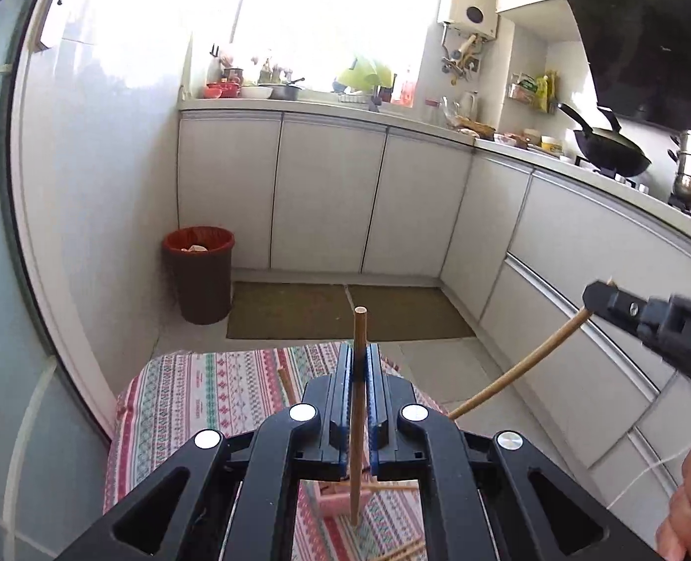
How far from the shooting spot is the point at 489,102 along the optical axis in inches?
53.46

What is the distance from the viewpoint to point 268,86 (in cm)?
113.3

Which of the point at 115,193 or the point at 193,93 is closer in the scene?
the point at 115,193

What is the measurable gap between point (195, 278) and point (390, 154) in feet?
2.80

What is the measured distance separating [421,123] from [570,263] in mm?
759

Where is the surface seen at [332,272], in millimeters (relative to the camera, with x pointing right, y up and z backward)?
(-57, 37, -1356)

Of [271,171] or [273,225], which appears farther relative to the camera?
[273,225]

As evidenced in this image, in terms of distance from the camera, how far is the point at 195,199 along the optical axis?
106.6 cm

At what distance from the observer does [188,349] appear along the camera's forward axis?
3.016 ft

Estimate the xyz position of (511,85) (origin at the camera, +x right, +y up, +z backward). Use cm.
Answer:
(86.4, 104.2, -119.6)

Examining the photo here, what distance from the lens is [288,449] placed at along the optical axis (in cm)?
6.5

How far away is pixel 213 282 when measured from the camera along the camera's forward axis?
3.229 ft

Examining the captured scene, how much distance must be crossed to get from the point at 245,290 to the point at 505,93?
1.64m

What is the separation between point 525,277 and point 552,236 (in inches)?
6.99

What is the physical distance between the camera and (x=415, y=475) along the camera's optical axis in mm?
67

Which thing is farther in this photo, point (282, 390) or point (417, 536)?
point (282, 390)

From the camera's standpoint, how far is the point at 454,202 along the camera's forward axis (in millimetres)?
1268

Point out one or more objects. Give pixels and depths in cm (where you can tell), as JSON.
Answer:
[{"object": "red liner", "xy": [188, 238], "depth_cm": 104.1}, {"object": "pink slotted holder", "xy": [329, 501], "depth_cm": 29.0}, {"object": "patterned cloth", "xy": [203, 390], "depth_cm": 49.5}, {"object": "wooden chopstick", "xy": [356, 449]}, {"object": "wok", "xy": [607, 149], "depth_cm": 64.5}]
